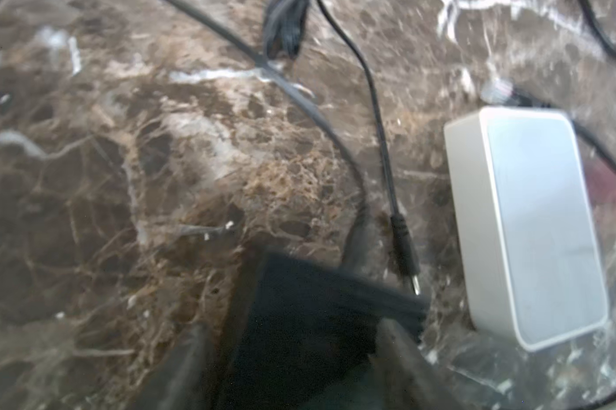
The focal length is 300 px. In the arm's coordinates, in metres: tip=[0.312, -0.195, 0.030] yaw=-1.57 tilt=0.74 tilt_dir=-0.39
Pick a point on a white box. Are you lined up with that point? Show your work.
White box: pixel (528, 222)
Spot straight below the gripper: (290, 341)
Error right in the picture ≈ 0.118 m
Error up in the picture ≈ 0.035 m
Picture right, in the arm's axes = (cos(yaw), sin(yaw)) = (cos(-1.57), sin(-1.57)) = (0.001, -1.000)
Picture up, in the arm's axes = (-sin(yaw), cos(yaw)) = (1.000, 0.001)
Move = error right * picture right + error up * picture up = 0.118 * (0.001, -1.000) + 0.035 * (1.000, 0.001) = (0.035, -0.118) m
New position = tip + move = (0.312, -0.195) + (0.035, -0.118) = (0.347, -0.313) m
Distance to move = sqrt(0.035^2 + (-0.118)^2) = 0.123 m
Lined up (within 0.02 m)? 0.123 >= 0.02, so no
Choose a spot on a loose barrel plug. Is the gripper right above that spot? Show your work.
Loose barrel plug: pixel (405, 255)
Spot straight below the gripper: (290, 341)
Error right in the picture ≈ 0.064 m
Error up in the picture ≈ 0.022 m
Picture right, in the arm's axes = (cos(yaw), sin(yaw)) = (cos(-1.57), sin(-1.57)) = (0.001, -1.000)
Picture up, in the arm's axes = (-sin(yaw), cos(yaw)) = (1.000, 0.001)
Move = error right * picture right + error up * picture up = 0.064 * (0.001, -1.000) + 0.022 * (1.000, 0.001) = (0.022, -0.064) m
New position = tip + move = (0.312, -0.195) + (0.022, -0.064) = (0.334, -0.259) m
Distance to move = sqrt(0.022^2 + (-0.064)^2) = 0.068 m
Lined up (within 0.02 m)? 0.068 >= 0.02, so no
